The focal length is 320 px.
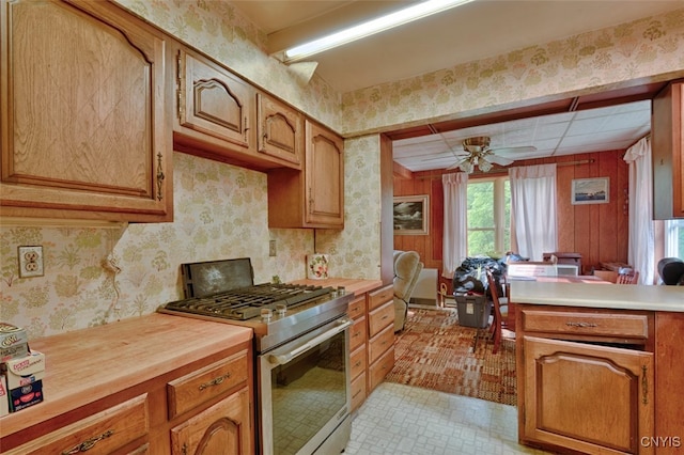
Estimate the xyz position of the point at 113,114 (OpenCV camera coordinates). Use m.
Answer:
(-0.83, -0.41, 1.18)

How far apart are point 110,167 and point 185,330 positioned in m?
0.69

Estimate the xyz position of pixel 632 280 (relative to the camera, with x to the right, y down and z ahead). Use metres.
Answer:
(3.16, 0.58, 3.52)

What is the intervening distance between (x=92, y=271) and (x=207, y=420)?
2.64ft

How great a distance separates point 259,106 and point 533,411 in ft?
7.74

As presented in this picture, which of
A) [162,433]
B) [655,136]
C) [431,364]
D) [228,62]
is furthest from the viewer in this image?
[431,364]

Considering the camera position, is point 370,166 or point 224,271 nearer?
point 224,271

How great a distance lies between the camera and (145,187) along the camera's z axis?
1.27 metres

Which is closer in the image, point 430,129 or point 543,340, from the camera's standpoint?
point 543,340

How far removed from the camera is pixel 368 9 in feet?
5.27

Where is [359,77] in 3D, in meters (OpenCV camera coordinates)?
(0.14, -1.15, 2.48)

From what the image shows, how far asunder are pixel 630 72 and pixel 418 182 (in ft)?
13.6

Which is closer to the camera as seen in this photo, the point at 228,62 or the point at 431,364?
the point at 228,62

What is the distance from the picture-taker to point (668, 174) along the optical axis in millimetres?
1897

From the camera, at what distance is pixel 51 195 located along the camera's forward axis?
1015mm

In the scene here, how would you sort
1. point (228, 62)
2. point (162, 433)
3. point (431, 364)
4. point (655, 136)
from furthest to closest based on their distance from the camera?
point (431, 364) > point (655, 136) > point (228, 62) > point (162, 433)

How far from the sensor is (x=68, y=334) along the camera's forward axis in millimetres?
1266

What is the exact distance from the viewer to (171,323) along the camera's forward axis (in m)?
1.44

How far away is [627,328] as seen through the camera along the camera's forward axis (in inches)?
66.3

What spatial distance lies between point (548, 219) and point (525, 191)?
21.2 inches

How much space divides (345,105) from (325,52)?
61 cm

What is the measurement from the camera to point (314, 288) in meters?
2.06

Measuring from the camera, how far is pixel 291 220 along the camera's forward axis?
230cm
